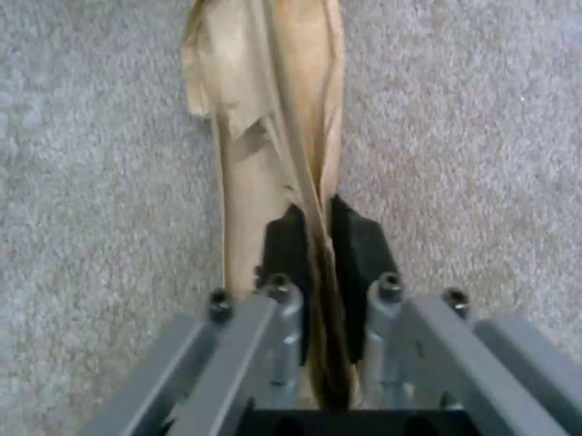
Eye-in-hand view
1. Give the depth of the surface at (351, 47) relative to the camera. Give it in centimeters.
around 18.1 centimeters
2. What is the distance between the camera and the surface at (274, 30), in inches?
around 5.1 inches
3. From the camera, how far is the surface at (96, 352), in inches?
around 5.1 inches
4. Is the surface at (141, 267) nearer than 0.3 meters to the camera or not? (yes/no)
yes
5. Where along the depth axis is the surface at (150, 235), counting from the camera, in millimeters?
around 143 millimeters
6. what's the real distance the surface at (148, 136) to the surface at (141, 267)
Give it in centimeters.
around 5.1 centimeters
